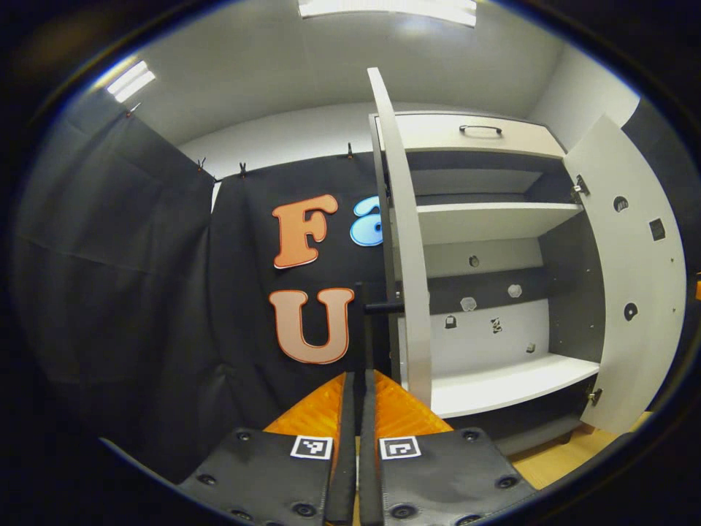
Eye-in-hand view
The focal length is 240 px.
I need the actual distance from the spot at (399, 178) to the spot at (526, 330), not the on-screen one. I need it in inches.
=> 24.3
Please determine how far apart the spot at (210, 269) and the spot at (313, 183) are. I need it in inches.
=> 21.3
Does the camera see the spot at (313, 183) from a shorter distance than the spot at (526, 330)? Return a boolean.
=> false
